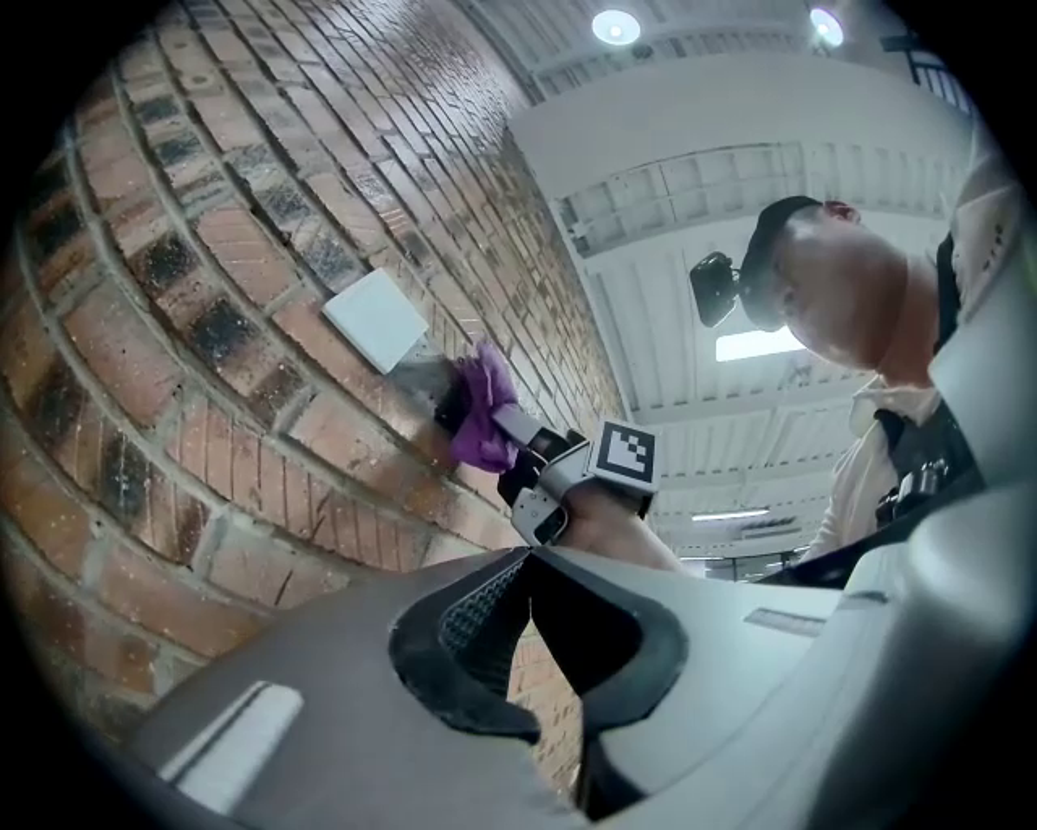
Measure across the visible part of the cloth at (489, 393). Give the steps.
True size ≈ 14.5 cm
Edge pixels: (482, 469), (494, 348)
Size in the image = sqrt((494 - 482)^2 + (469 - 348)^2) = 122 px
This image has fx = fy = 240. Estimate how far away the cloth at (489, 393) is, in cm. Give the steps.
Depth = focal length * true size / size in the image = 240 * 14.5 / 122 = 28.5 cm
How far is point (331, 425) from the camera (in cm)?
18.2
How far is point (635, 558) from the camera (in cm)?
19.2
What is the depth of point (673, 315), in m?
1.340
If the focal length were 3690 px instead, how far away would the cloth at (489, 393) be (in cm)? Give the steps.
Depth = focal length * true size / size in the image = 3690 * 14.5 / 122 = 438.6 cm
